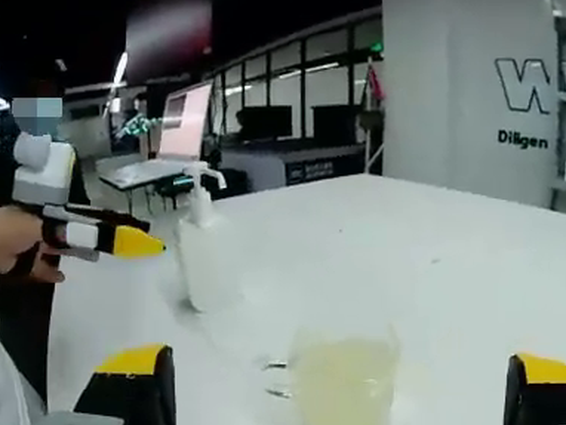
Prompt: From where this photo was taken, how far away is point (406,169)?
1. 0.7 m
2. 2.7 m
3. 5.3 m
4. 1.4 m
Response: 2

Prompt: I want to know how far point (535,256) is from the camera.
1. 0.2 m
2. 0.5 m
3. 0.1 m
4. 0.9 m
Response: 2

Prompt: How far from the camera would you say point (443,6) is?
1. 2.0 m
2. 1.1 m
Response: 1

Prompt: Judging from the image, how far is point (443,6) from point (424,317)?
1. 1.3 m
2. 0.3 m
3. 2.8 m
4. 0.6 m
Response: 3

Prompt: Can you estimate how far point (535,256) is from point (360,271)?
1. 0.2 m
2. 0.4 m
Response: 2

